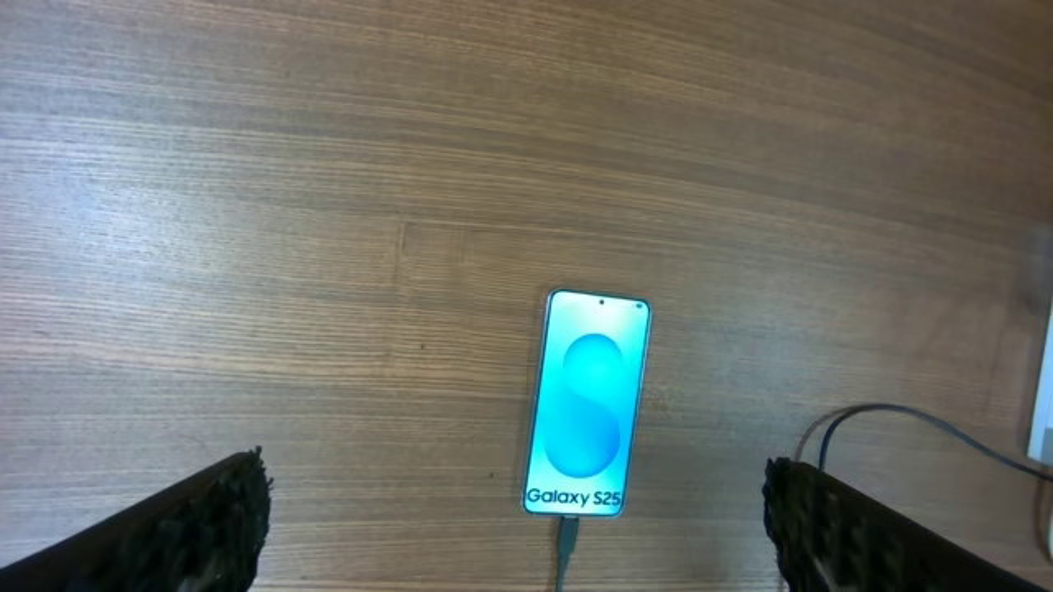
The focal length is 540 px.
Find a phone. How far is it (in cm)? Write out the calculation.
Location: (598, 323)
Edge pixels: (573, 513), (600, 294)
Span in pixels = √((600 − 573)² + (513 − 294)²) = 221 px
Real span ≈ 14.3 cm
Depth = focal length × real span ÷ span in pixels = 540 × 14.3 ÷ 221 = 34.9 cm
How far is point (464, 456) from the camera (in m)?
0.337
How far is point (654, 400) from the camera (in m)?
0.365
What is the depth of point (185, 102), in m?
0.293
